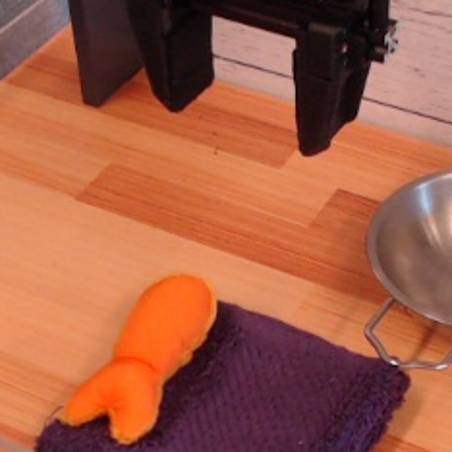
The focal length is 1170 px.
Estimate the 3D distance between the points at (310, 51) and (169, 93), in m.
0.07
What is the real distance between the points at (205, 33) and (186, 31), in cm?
1.3
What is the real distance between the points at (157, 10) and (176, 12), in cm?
1.2
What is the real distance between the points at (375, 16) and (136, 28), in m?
0.09
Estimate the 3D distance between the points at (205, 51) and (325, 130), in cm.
6.5
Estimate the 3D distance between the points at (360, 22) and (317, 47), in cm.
1.6
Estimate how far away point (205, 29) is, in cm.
40.9
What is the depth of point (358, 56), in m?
0.36
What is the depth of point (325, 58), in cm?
35.7
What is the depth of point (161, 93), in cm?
40.4
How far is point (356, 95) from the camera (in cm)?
39.1
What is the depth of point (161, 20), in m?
0.38
